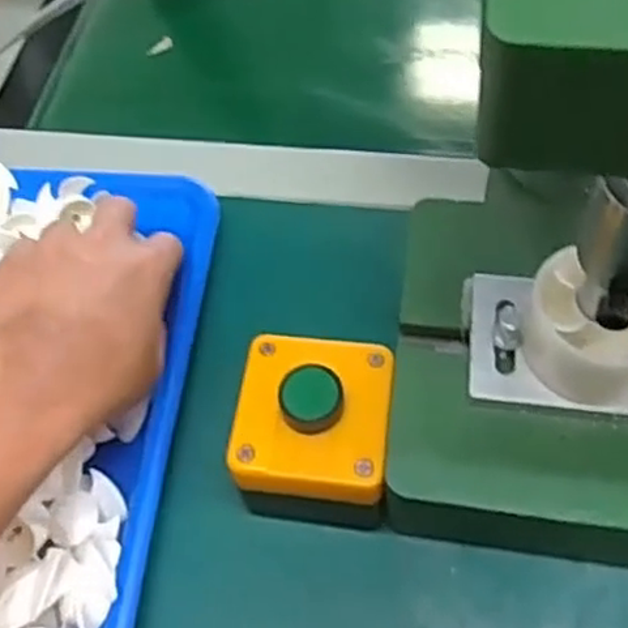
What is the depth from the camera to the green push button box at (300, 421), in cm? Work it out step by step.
Opposite edges: (308, 337), (308, 501)
Physical size across the line of sight ≈ 7.7 cm
Apparent size = 501 - 337 = 164 px
Focal length ≈ 820 px
Distance from the camera = focal length · physical size / apparent size = 820 · 7.7 / 164 = 38.5 cm
